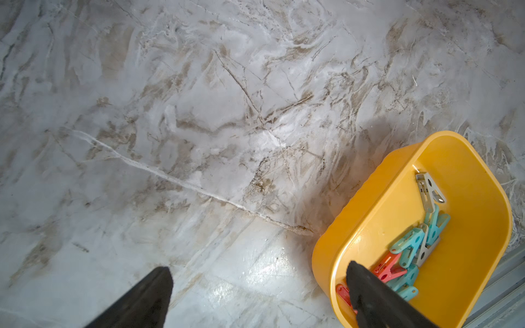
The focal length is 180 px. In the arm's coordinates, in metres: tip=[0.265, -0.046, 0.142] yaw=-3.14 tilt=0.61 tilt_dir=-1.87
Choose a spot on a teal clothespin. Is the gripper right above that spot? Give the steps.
Teal clothespin: pixel (436, 221)
Spot straight below the gripper: (238, 225)
Gap right in the image ≈ 0.297 m
Gap up in the image ≈ -0.005 m (as if seen from straight overhead; perspective puts the point's pixel above the landing spot)
Image right, in the arm's axes = (cos(yaw), sin(yaw)) = (cos(-3.14), sin(-3.14)) = (-1.000, -0.002)
Image up, in the arm's axes = (-sin(yaw), cos(yaw)) = (0.002, -1.000)
Move = gap right × image right + gap up × image up = 0.297 × (-1.000, -0.002) + (-0.005) × (0.002, -1.000) = (-0.297, 0.004) m
Target = tip + move = (0.265, -0.046) + (-0.297, 0.004) = (-0.032, -0.042) m
Distance to move = √((-0.297)² + 0.004²) = 0.297 m
Lined up (within 0.02 m)? 0.297 ≥ 0.02, so no
